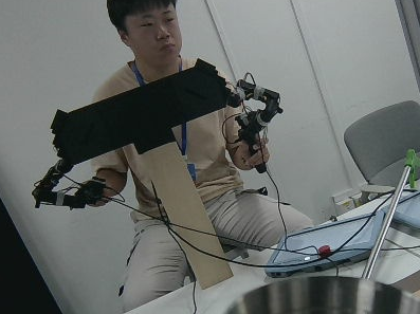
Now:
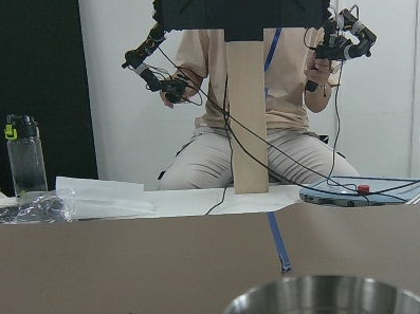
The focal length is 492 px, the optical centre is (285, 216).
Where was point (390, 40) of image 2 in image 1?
[284, 59]
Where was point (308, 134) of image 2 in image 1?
[246, 192]
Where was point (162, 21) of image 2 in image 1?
[67, 156]
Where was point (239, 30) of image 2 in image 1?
[148, 136]
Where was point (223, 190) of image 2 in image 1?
[191, 289]
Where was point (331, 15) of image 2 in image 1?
[231, 90]
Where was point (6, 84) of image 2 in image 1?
out of view
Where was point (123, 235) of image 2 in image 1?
out of view
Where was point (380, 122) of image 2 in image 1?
[303, 137]
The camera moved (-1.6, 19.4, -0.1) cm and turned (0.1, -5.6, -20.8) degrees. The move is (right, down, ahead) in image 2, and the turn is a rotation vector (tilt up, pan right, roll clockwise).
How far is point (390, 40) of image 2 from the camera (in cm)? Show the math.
Same point in image 1: (284, 59)
Lens distortion: small
With the camera's turn undone = (284, 59) rotated by (-0.1, 5.6, 20.8) degrees = (388, 77)
Parallax in y = 77 - 40 = 37 px
Pixels from centre = 77 - 216 = -139 px
Depth = (focal length × move down - pixels from centre × move ahead) / parallax = (492 × 19.4 - (-139) × (-0.1)) / 37 = (9544.8 - 13.9) / 37 = 9530.9 / 37 = 257.6 cm
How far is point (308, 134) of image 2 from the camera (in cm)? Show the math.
Same point in image 1: (246, 192)
Lens distortion: small
With the camera's turn undone = (246, 192) rotated by (-0.1, 5.6, 20.8) degrees = (304, 189)
Parallax in y = 189 - 134 = 55 px
Pixels from centre = 189 - 216 = -27 px
Depth = (focal length × move down - pixels from centre × move ahead) / parallax = (492 × 19.4 - (-27) × (-0.1)) / 55 = (9544.8 - 2.7) / 55 = 9542.1 / 55 = 173.5 cm
